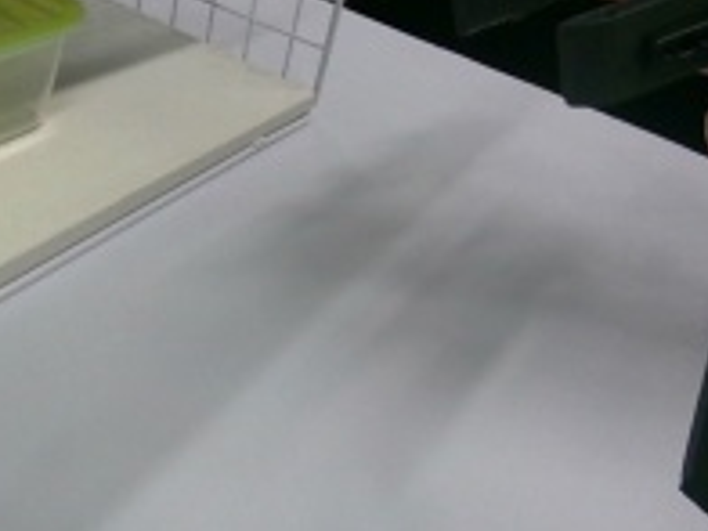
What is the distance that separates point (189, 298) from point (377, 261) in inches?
3.50

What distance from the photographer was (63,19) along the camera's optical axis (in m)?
0.291

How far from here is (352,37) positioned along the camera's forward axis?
1.781 feet

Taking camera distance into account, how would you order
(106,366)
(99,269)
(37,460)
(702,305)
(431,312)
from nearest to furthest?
1. (37,460)
2. (106,366)
3. (99,269)
4. (431,312)
5. (702,305)

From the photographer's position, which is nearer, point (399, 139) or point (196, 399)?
point (196, 399)

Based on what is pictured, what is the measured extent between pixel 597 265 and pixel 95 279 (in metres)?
0.233

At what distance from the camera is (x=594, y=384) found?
12.29 inches

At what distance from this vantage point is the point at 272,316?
291 mm

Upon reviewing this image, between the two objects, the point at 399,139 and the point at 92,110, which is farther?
the point at 399,139

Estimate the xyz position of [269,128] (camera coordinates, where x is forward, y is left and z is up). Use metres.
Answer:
(0.393, 0.043, 0.068)

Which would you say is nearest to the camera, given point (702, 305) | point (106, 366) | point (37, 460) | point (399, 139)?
point (37, 460)

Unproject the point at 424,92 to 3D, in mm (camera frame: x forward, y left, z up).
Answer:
(499, -41, 105)

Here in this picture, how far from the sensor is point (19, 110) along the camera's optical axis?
30.6 cm

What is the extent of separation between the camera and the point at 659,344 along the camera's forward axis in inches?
13.68

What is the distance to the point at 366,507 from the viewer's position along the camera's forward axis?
0.765 ft

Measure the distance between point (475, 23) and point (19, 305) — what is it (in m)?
0.186

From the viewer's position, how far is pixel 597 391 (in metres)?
0.309

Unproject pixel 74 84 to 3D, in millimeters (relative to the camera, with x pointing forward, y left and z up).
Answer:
(362, 133, 86)

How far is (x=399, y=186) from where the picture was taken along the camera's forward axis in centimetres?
39.7

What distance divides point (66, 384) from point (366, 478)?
9.8 centimetres

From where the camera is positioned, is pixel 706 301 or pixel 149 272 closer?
pixel 149 272

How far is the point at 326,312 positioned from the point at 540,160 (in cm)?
21.0

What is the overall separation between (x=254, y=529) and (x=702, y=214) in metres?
0.340
